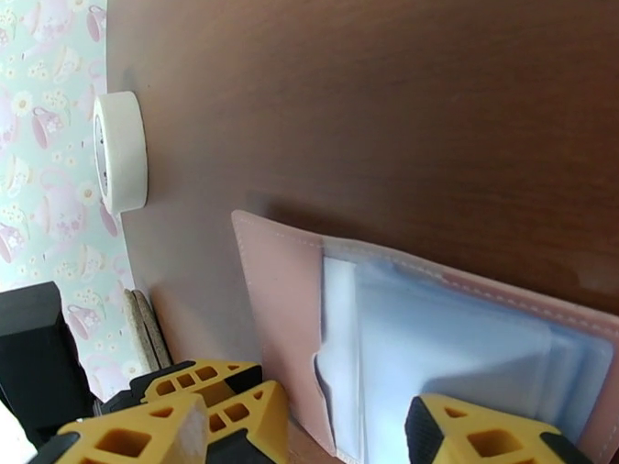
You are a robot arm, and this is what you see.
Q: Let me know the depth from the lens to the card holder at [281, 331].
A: 15.8 cm.
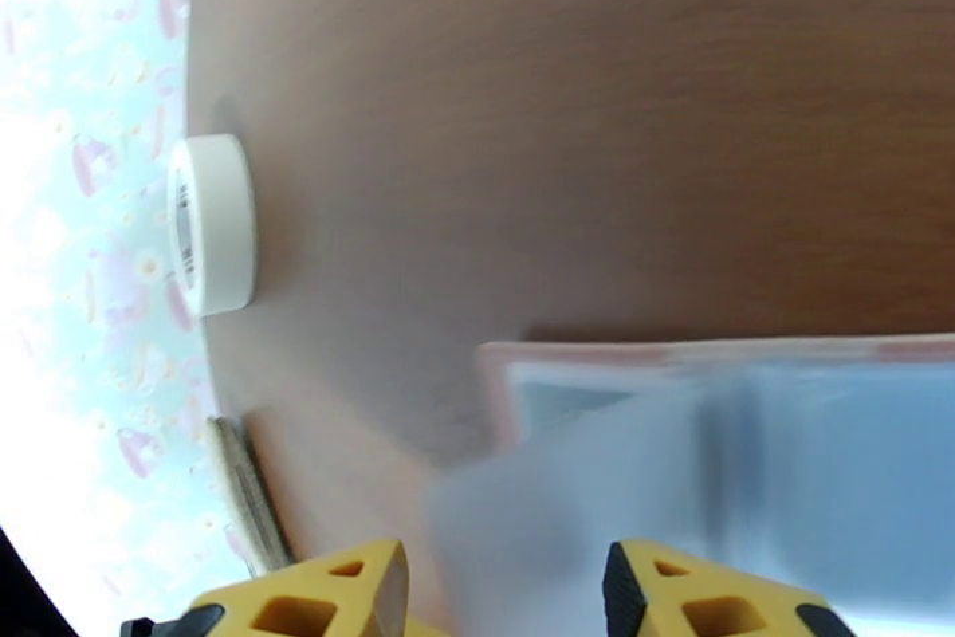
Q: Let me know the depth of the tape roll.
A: 28.4 cm.
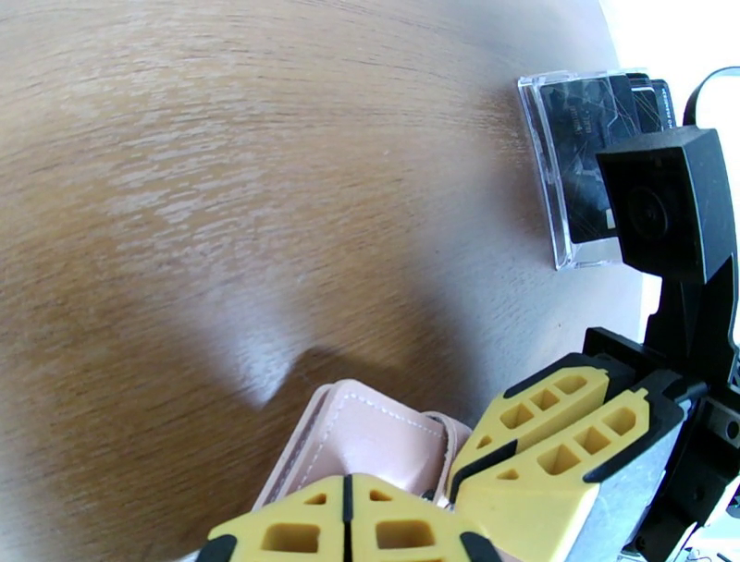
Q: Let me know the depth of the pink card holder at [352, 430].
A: 9.4 cm.
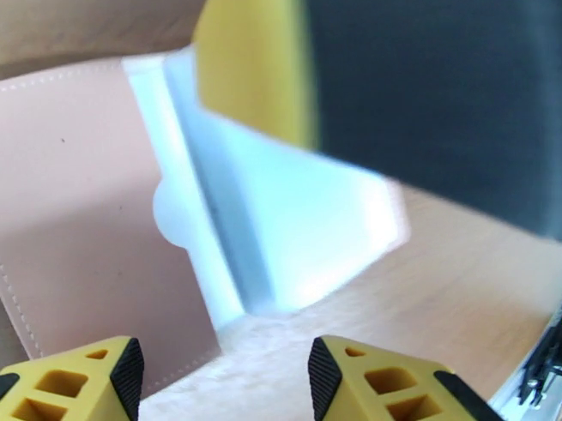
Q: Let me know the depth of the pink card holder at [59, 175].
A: 10.6 cm.
